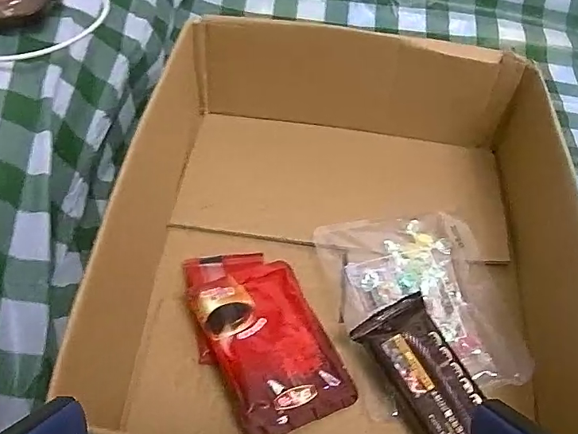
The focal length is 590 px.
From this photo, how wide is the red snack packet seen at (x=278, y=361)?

~2.9 in

